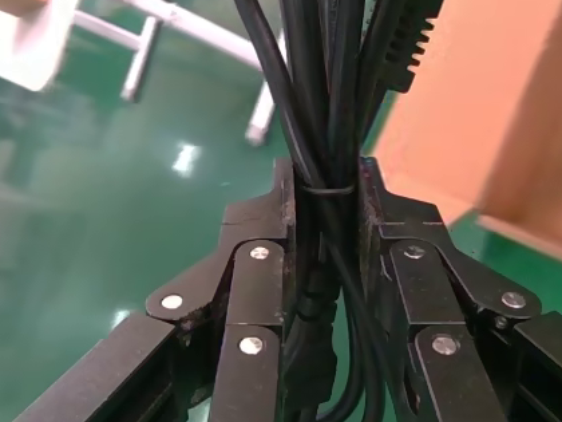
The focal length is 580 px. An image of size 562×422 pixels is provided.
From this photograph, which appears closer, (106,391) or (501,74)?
(106,391)

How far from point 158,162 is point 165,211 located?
7.43 inches

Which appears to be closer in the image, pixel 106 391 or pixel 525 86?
pixel 106 391

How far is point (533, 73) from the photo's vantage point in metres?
0.357

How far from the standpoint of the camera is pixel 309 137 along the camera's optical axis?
0.483ft

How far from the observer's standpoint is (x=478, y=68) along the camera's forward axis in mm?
404

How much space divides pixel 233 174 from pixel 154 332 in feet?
5.289

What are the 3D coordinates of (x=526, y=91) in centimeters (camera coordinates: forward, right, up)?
(36.0, 15.5, 7.5)

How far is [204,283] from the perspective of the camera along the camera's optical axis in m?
0.114

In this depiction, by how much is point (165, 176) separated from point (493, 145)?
1.656 m

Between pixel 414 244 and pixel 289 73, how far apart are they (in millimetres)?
54

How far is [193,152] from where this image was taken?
186.5 centimetres

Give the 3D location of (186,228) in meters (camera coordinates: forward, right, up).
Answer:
(1.810, -0.290, -0.052)

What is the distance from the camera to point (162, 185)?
194.7 cm

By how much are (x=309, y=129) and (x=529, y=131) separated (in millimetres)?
277

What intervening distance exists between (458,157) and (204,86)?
5.163 ft

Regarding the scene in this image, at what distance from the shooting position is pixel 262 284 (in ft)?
0.361

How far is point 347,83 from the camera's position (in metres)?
0.142

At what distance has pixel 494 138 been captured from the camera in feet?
1.219

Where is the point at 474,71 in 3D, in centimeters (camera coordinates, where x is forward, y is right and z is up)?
(40.8, 13.8, 10.0)
